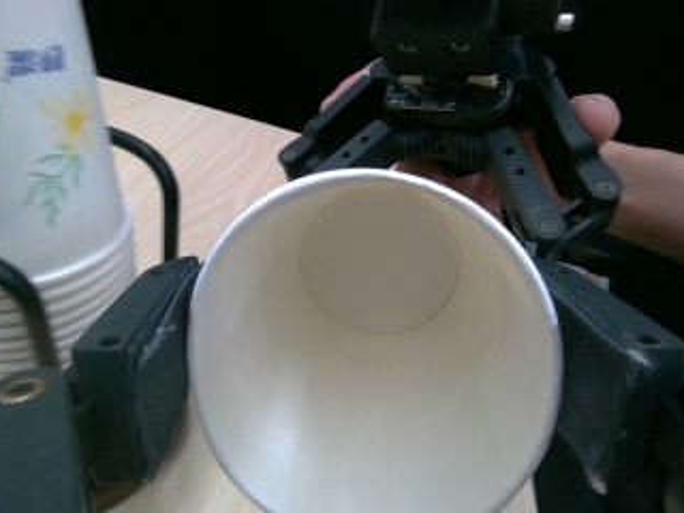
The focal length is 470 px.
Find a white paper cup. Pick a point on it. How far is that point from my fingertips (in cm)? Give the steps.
Where the fingertips would meet: pixel (349, 287), depth ≈ 11.4 cm
White paper cup: pixel (375, 353), depth ≈ 13.0 cm
Forward = object depth − fingertip depth = 13.0 − 11.4 = 1.6 cm
Right of the fingertips ≈ 0.9 cm
Down from the fingertips ≈ 2.0 cm
Straight-line distance = √(forward² + right² + down²) = √(1.6² + 0.9² + 2.0²) = 2.7 cm
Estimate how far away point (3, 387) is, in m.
0.064
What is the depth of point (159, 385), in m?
0.075
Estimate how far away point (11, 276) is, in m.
0.116
